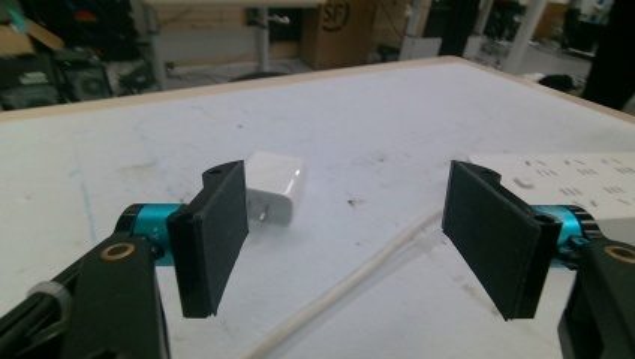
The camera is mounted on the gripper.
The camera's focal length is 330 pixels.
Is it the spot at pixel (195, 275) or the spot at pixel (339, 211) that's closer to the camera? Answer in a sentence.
The nearer one is the spot at pixel (195, 275).
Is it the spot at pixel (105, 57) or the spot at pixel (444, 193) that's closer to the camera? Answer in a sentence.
The nearer one is the spot at pixel (444, 193).
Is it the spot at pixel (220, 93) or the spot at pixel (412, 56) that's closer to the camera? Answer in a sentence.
The nearer one is the spot at pixel (220, 93).
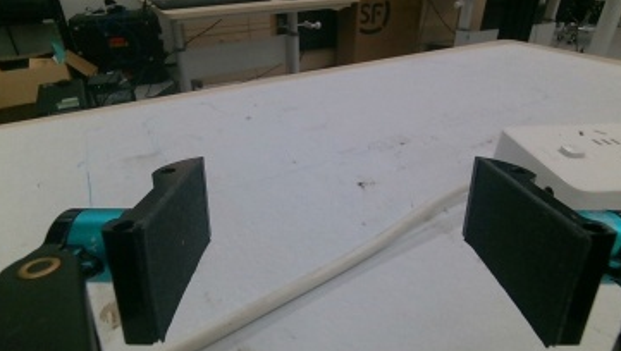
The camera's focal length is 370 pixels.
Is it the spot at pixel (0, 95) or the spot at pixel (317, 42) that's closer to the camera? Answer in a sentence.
The nearer one is the spot at pixel (0, 95).
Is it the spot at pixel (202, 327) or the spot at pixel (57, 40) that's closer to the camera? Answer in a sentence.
The nearer one is the spot at pixel (202, 327).
